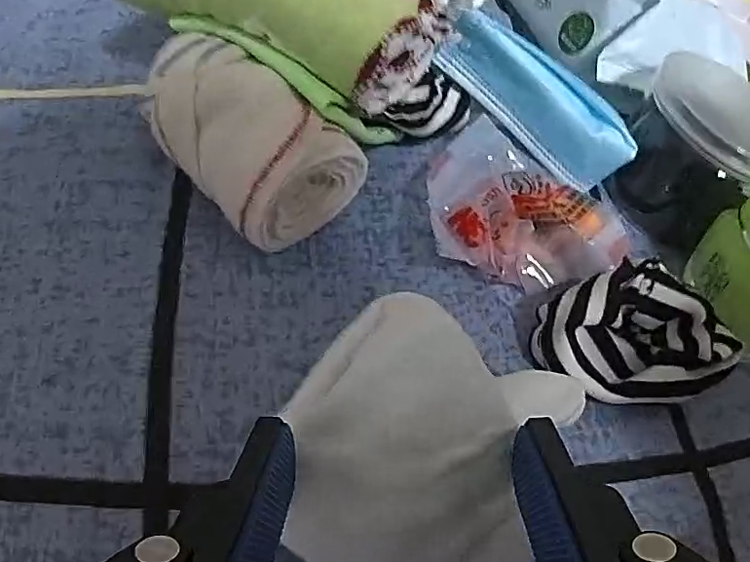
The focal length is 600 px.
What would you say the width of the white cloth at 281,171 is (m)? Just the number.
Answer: 0.040
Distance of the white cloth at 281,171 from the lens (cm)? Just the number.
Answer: 16.1
